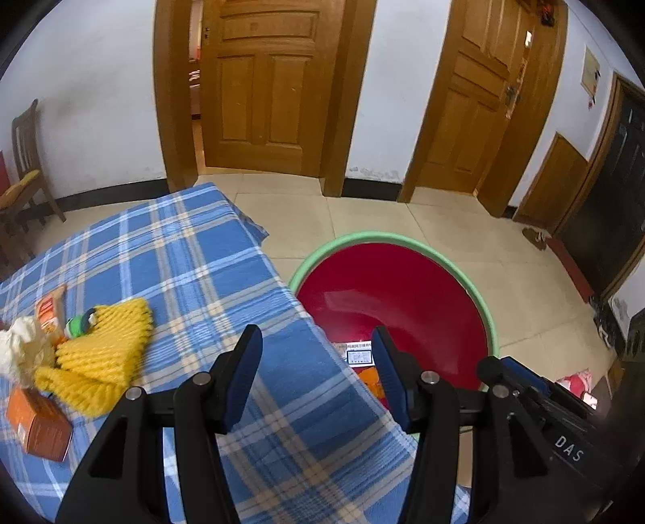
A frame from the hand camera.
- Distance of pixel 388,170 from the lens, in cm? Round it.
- 126 centimetres or so.
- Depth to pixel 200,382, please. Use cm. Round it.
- Approximately 7 centimetres.
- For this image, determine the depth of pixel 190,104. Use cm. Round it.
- About 108 centimetres.
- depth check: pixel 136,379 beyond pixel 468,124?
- no
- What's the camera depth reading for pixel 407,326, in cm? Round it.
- About 40 centimetres.
